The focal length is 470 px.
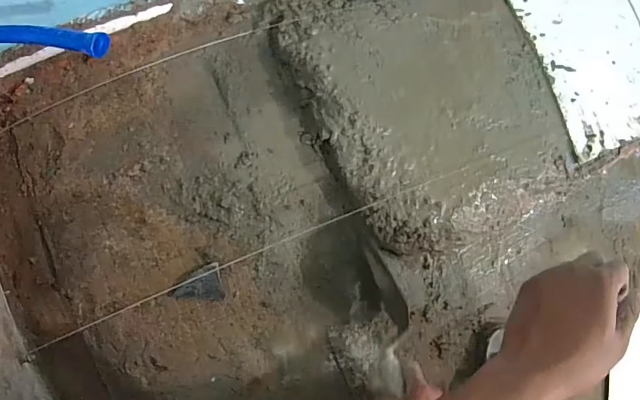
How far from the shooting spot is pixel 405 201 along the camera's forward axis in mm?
615

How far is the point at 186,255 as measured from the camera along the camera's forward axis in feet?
1.91

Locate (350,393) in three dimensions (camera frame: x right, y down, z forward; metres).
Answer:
(0.045, 0.269, 0.611)

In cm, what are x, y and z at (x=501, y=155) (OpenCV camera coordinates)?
(26.9, -7.3, 66.0)

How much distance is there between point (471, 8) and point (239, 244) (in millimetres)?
516

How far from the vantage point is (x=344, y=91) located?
0.61m

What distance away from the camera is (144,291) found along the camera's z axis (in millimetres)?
563

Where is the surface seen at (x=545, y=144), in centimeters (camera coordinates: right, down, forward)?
(35.9, -10.0, 68.5)

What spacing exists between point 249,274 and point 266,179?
12.8 cm

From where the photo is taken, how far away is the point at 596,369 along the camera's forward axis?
263 millimetres

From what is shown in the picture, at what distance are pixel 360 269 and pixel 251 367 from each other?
0.20 m

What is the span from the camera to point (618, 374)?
712 millimetres

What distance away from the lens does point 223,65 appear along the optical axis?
2.065ft

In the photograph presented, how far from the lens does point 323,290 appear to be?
0.62 meters

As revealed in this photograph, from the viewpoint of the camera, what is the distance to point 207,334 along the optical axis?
57.3 centimetres

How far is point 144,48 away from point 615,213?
852mm
